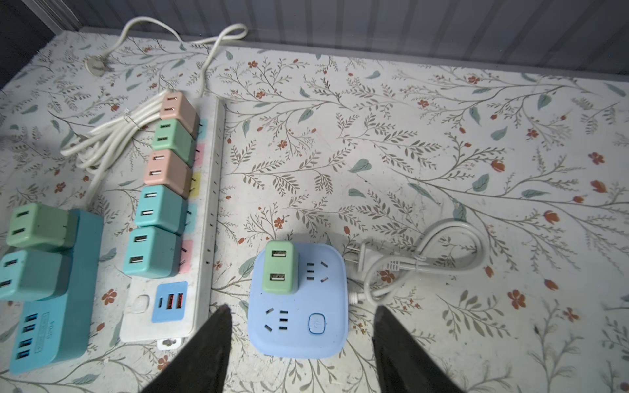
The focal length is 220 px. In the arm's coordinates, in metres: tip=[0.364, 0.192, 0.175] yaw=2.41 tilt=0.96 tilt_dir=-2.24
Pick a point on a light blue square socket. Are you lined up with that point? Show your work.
Light blue square socket: at (298, 326)
Spot straight below the gripper: (313, 316)
Error right in the image ≈ -0.015 m
Error up in the image ≈ -0.008 m
Image right, in the arm's axes = (cos(yaw), sin(yaw)) = (cos(2.41), sin(2.41)) = (-0.744, 0.668)
Image up, in the arm's axes = (-sin(yaw), cos(yaw)) = (-0.668, -0.744)
Move = error right * image right + error up * image up = -0.015 * (-0.744, 0.668) + (-0.008) * (-0.668, -0.744) = (0.017, -0.004) m
Target = tip + move = (0.364, 0.192) + (0.017, -0.004) = (0.381, 0.188) m
Distance to move = sqrt(0.017^2 + (-0.004)^2) = 0.017 m
Lined up (within 0.02 m)? 0.017 < 0.02, so yes
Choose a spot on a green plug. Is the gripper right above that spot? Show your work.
Green plug: at (279, 267)
Spot straight below the gripper: (313, 316)
Error right in the image ≈ -0.026 m
Error up in the image ≈ 0.035 m
Image right, in the arm's axes = (cos(yaw), sin(yaw)) = (cos(2.41), sin(2.41)) = (-0.744, 0.668)
Image up, in the arm's axes = (-sin(yaw), cos(yaw)) = (-0.668, -0.744)
Move = error right * image right + error up * image up = -0.026 * (-0.744, 0.668) + 0.035 * (-0.668, -0.744) = (-0.004, -0.043) m
Target = tip + move = (0.364, 0.192) + (-0.004, -0.043) = (0.360, 0.149) m
Distance to move = sqrt((-0.004)^2 + (-0.043)^2) = 0.043 m
Lined up (within 0.02 m)? 0.043 >= 0.02, so no
